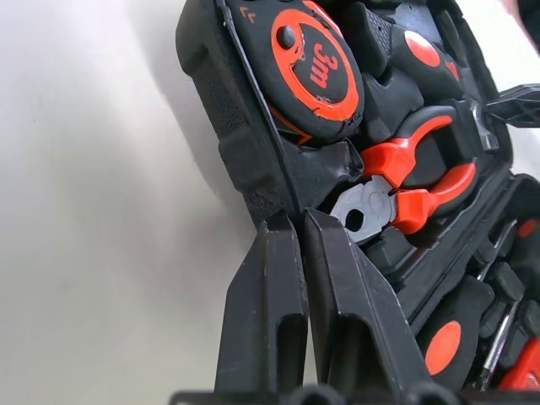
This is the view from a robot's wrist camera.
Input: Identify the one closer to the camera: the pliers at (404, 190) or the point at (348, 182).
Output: The point at (348, 182).
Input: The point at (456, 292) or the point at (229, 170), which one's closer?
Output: The point at (229, 170).
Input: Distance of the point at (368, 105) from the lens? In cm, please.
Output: 14.3 centimetres.
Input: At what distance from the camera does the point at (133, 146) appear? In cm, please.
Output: 12.1 centimetres.
